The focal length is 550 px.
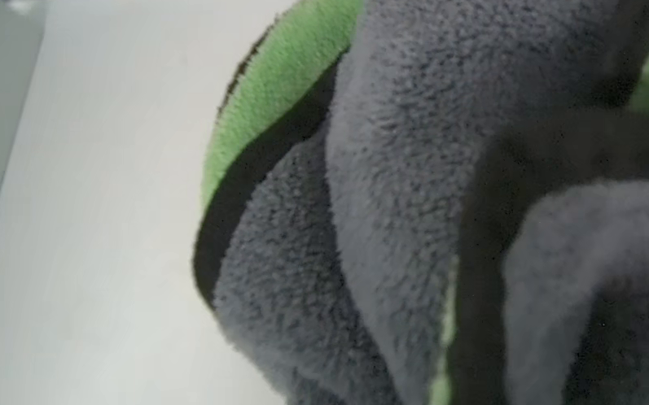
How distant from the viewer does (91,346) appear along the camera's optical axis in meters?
0.149

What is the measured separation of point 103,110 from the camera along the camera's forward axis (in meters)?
0.169

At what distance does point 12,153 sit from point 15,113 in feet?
0.033

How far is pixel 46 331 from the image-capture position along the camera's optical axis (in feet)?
0.503

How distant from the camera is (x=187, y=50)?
169 mm

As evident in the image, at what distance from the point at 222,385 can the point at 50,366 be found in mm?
39

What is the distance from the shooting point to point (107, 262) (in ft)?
0.507

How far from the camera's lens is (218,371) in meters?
0.140

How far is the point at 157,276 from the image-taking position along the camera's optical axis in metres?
0.150

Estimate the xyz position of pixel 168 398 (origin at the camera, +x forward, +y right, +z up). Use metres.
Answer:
(0.141, -0.030, -0.038)

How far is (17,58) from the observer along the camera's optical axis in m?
0.174

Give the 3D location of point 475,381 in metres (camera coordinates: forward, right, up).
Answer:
(0.064, 0.018, -0.019)

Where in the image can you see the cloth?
[480,97]
